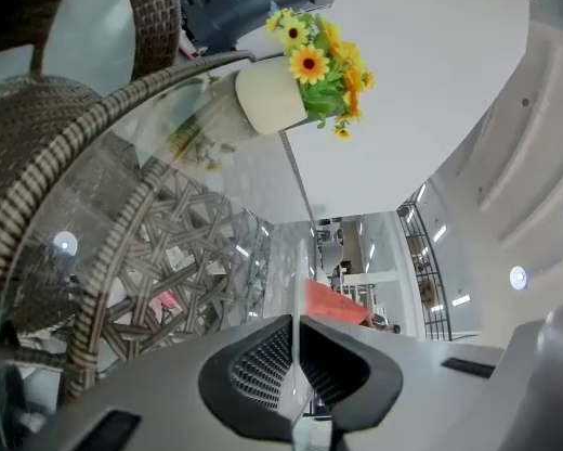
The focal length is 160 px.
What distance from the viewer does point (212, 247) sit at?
13.8cm

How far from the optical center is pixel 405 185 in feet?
7.706

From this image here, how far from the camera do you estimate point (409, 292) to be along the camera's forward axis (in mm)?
3141

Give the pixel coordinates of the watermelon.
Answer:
(332,305)

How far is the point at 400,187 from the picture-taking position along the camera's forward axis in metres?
2.394

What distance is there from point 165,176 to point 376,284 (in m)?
4.925

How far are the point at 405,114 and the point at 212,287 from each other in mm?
2421

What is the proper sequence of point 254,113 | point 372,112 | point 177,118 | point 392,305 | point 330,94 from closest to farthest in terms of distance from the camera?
point 177,118 < point 330,94 < point 254,113 < point 372,112 < point 392,305

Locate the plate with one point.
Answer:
(296, 335)

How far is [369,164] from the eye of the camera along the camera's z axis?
2146mm

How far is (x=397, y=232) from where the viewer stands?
4.090 m

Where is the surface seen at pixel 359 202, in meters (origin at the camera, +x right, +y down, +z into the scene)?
(1.468, -0.453, 2.862)

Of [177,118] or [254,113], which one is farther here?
[254,113]

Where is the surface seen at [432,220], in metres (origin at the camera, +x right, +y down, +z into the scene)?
(6.281, -0.303, 5.264)

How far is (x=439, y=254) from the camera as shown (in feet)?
15.900

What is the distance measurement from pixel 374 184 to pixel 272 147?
2.707 m

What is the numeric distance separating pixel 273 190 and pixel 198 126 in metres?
0.181

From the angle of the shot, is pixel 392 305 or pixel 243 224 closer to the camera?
pixel 243 224

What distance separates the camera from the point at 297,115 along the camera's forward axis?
205mm
